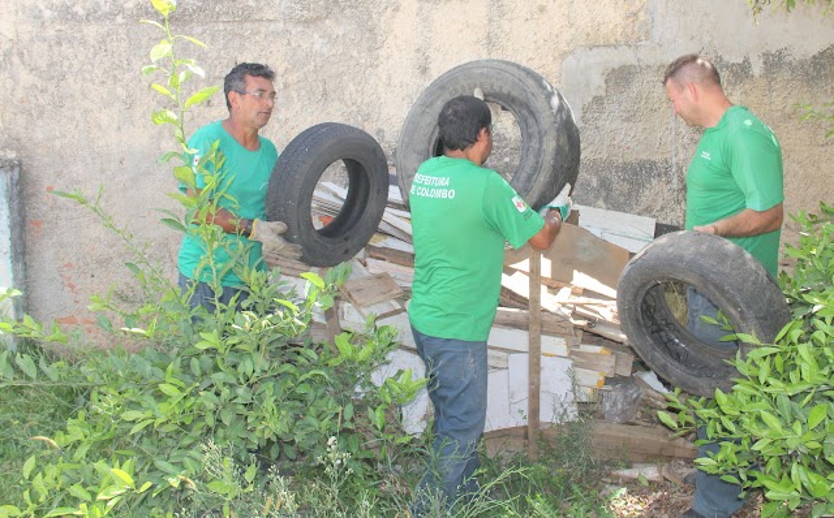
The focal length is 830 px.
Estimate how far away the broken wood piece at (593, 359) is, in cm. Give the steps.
Edges: (570, 351), (615, 365)
Physical span ≈ 26.5 cm
Span in the image = sqrt((615 - 570)^2 + (365 - 351)^2) = 47 px
Distance = focal length * physical span / span in the image = 830 * 26.5 / 47 = 468.0 cm
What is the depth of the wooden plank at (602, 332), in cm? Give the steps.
Edges: (577, 320), (627, 337)
Physical span ≈ 30.8 cm
Span in the image = sqrt((627 - 577)^2 + (337 - 320)^2) = 53 px
Distance = focal length * physical span / span in the image = 830 * 30.8 / 53 = 482.3 cm
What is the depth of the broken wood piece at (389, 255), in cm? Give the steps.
Edges: (365, 250), (413, 260)
Physical span ≈ 32.1 cm
Span in the image = sqrt((413 - 365)^2 + (260 - 250)^2) = 49 px
Distance = focal length * physical span / span in the image = 830 * 32.1 / 49 = 543.7 cm
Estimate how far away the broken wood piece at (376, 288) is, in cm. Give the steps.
Edges: (342, 298), (397, 283)
Physical span ≈ 33.5 cm
Span in the image = sqrt((397 - 342)^2 + (298 - 283)^2) = 57 px
Distance = focal length * physical span / span in the image = 830 * 33.5 / 57 = 487.8 cm
